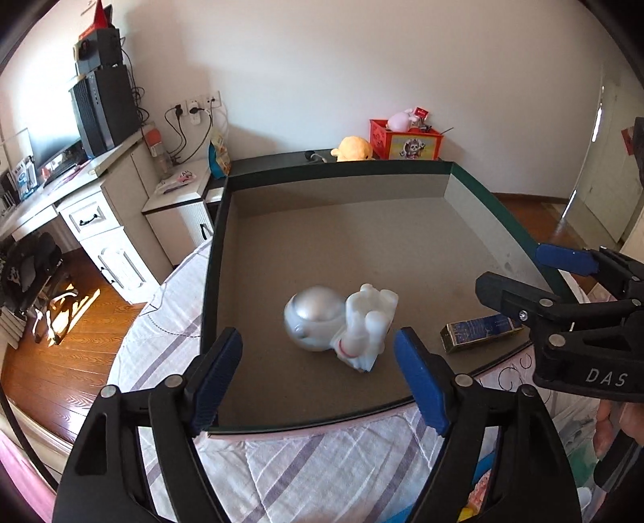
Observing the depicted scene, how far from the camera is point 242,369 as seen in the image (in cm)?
15.7

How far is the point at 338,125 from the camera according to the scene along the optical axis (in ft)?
3.662

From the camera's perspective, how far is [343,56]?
0.849 metres

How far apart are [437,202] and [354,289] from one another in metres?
0.188

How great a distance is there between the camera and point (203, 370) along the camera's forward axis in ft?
0.251

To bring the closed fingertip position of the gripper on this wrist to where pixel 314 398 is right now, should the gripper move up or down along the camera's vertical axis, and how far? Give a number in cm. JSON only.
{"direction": "down", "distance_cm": 5.2}

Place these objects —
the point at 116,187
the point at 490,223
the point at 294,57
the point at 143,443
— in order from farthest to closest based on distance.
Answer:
the point at 294,57 > the point at 116,187 > the point at 490,223 > the point at 143,443

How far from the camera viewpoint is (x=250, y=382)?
151 millimetres

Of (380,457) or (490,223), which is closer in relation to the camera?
(380,457)

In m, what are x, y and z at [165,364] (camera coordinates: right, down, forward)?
(-0.120, 0.079, 0.160)

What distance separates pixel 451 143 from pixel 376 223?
4.735 ft

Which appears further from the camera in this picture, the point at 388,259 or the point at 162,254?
the point at 162,254

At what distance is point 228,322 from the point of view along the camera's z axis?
163 mm

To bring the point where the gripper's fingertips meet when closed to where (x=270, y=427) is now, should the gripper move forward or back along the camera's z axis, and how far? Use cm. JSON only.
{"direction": "back", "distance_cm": 3.9}

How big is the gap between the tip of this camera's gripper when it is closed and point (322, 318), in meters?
0.008

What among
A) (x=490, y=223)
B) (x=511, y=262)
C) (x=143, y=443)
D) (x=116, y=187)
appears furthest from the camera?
(x=116, y=187)

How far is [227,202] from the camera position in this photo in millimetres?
222

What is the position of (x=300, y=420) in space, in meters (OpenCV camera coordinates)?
(-0.010, 0.099, 0.135)

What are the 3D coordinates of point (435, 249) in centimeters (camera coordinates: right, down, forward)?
(12.3, -1.6, 23.5)

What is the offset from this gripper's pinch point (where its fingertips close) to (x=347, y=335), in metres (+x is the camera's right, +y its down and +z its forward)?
(0.017, 0.004, 0.001)

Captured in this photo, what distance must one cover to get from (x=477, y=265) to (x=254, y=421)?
0.246 metres

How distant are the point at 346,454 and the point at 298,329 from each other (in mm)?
89

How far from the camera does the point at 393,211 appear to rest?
0.278m

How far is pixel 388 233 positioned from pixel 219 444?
243 millimetres

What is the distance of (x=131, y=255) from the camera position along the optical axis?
0.817 metres

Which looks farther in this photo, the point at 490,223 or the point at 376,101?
the point at 376,101

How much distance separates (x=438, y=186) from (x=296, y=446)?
1.063 feet
